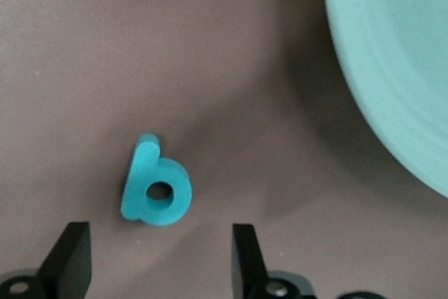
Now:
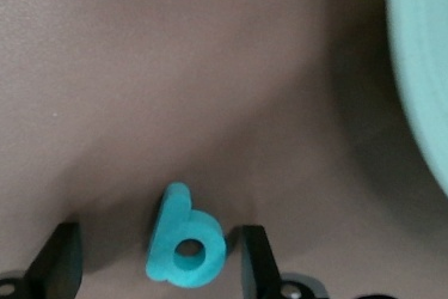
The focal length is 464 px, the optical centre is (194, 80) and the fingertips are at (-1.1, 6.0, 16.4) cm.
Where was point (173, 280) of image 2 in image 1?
[146, 219]
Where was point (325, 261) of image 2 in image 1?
[288, 216]
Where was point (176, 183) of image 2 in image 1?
[146, 134]
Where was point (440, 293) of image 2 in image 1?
[382, 231]
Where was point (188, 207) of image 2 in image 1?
[157, 154]
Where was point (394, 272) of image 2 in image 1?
[342, 213]
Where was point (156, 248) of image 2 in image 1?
[129, 190]
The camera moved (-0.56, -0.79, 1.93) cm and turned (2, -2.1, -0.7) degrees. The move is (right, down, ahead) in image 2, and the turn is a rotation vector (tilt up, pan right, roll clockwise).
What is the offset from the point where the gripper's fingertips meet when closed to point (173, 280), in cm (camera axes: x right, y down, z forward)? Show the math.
In image 1: (146, 219)
Lens distortion: small
Without the rotation = (146, 219) rotated by (-2, 2.1, 0.7) degrees = (161, 236)
Shift in y = 236 - 280 = -44 px
Pixels from centre = 236 - 80 = 156 px
Depth = (focal length * move down - pixels from centre * move ahead) / shift = (464 * (-0.79) - 156 * 1.93) / (-44) = (-366.56 - 301.08) / (-44) = -667.64 / (-44) = 15.2 cm
Right of the camera = (x - centre x) * depth / focal length = (173 - 194) * 15.2 / 464 = -0.7 cm
Down from the camera = (y - centre y) * depth / focal length = (280 - 80) * 15.2 / 464 = 6.6 cm
From the fingertips = (right, down, depth) - fingertips = (-0.7, 6.6, 15.2) - (-1.1, 6.0, 16.4) = (0.4, 0.6, -1.2) cm
Between the fingers? yes
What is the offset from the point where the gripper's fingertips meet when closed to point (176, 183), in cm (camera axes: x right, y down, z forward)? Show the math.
In image 1: (146, 134)
Lens distortion: small
Without the rotation = (146, 134) rotated by (-2, 2.1, 0.7) degrees = (162, 150)
Shift in y = 150 - 183 = -33 px
Pixels from centre = 150 - 80 = 70 px
Depth = (focal length * move down - pixels from centre * move ahead) / shift = (464 * (-0.79) - 70 * 1.93) / (-33) = (-366.56 - 135.1) / (-33) = -501.66 / (-33) = 15.2 cm
Right of the camera = (x - centre x) * depth / focal length = (176 - 194) * 15.2 / 464 = -0.6 cm
Down from the camera = (y - centre y) * depth / focal length = (183 - 80) * 15.2 / 464 = 3.4 cm
From the fingertips = (right, down, depth) - fingertips = (-0.6, 3.4, 15.2) - (-1.1, 6.0, 16.4) = (0.5, -2.6, -1.2) cm
Between the fingers? no
